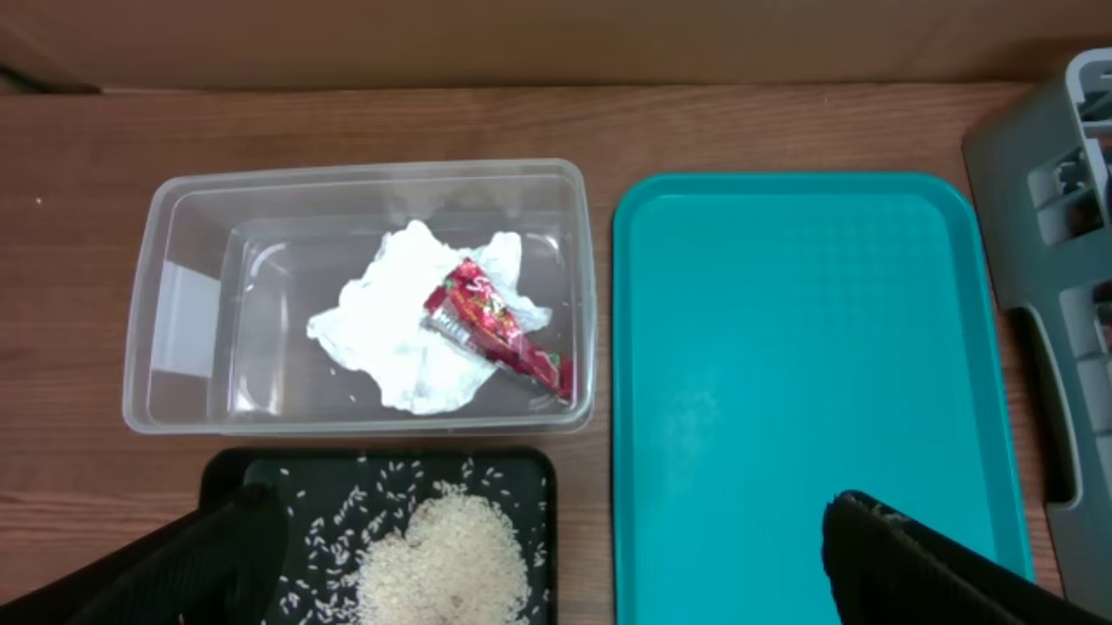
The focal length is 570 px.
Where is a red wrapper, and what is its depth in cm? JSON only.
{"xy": [469, 318], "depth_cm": 43.0}
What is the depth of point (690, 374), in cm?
46.4
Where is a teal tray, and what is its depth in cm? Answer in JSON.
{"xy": [808, 384], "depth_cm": 45.9}
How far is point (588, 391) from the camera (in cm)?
38.8
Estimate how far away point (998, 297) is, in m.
0.467
